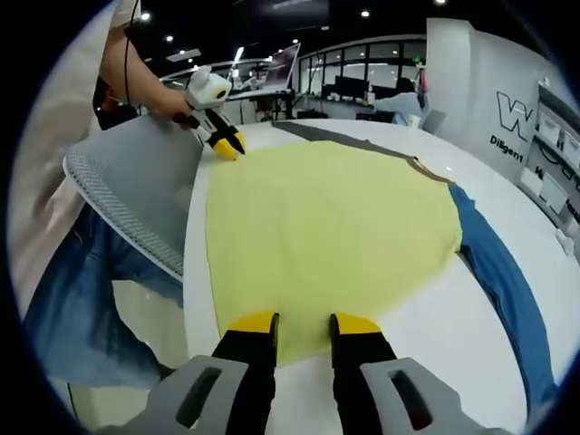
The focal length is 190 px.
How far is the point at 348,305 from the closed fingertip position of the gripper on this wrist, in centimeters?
2.4

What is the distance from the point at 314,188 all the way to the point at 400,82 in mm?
2379

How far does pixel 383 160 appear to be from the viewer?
14.08 inches

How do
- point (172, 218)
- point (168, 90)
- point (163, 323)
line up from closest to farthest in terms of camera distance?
1. point (172, 218)
2. point (168, 90)
3. point (163, 323)

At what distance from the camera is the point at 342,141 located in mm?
449

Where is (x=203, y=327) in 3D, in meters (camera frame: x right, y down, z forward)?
(-0.070, 0.073, 0.112)

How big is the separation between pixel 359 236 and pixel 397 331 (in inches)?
4.00

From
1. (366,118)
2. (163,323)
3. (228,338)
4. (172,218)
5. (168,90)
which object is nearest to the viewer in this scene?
(228,338)

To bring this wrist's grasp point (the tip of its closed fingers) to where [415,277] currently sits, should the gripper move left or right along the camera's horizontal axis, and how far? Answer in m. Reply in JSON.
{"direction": "right", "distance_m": 0.092}

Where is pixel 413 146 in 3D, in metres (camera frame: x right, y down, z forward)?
(0.373, -0.266, 0.516)

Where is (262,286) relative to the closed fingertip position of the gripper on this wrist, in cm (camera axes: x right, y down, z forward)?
(-4.1, -0.9, 1.4)

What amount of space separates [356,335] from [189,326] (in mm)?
115

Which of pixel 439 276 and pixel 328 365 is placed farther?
pixel 439 276

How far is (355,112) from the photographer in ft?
6.339

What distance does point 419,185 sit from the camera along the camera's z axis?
0.282m

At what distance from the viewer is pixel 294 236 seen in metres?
0.186

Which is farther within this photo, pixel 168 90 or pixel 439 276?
pixel 168 90

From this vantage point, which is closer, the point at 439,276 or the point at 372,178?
the point at 439,276

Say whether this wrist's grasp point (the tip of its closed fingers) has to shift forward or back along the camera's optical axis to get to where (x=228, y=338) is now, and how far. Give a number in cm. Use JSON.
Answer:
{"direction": "back", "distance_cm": 5.2}

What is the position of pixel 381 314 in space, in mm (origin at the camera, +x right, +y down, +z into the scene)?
(59, 65, 123)

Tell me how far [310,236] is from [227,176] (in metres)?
0.189

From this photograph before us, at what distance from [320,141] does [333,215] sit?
0.293 metres

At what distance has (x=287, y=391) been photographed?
3.26 inches

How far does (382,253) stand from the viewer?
17.0cm

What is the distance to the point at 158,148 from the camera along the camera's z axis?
231 mm

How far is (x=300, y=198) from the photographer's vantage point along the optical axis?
0.238 meters

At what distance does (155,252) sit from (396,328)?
211mm
